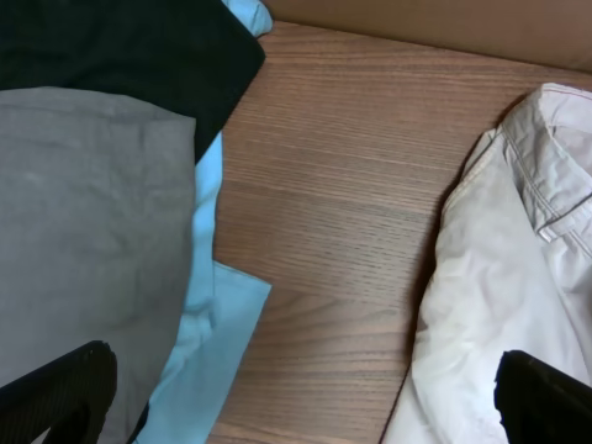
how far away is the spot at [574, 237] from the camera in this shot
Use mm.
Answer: ~324 mm
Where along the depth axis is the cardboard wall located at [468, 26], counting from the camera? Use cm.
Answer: ~35 cm
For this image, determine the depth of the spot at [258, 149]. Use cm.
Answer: ~38 cm
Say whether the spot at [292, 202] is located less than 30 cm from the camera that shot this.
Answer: No
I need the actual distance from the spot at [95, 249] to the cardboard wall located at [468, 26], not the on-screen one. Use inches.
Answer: ~15 in
